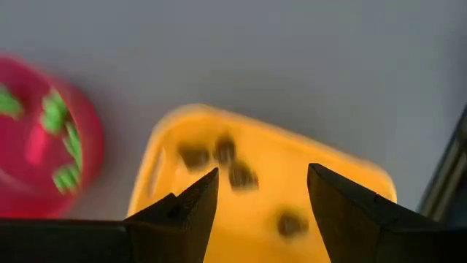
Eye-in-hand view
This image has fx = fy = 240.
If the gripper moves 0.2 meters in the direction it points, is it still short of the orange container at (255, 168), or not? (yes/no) No.
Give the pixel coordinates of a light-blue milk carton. No light-blue milk carton visible.
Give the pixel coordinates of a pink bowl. (44, 139)
